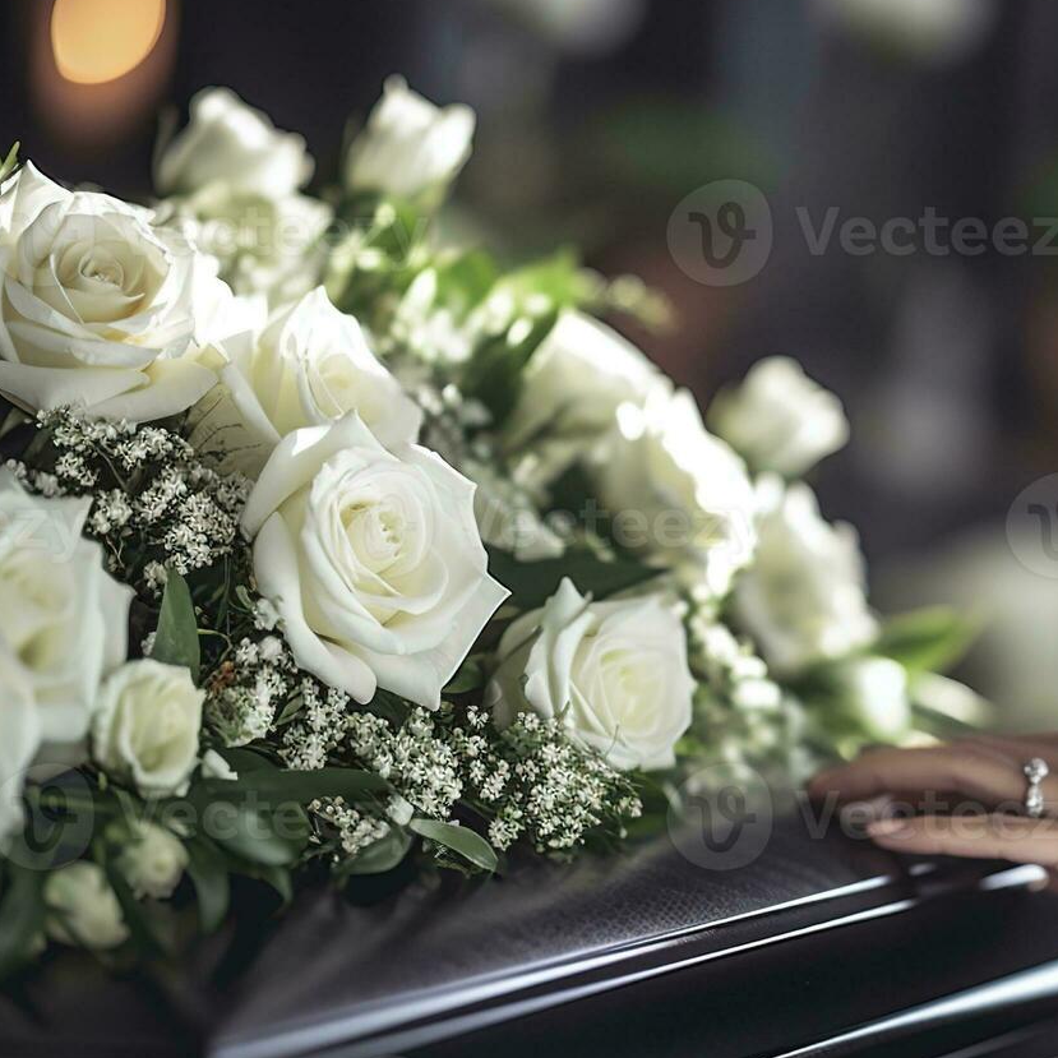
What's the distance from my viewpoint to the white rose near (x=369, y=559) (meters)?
Depth: 0.826 m.
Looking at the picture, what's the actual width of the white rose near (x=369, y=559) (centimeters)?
My estimate is 9.5 cm.
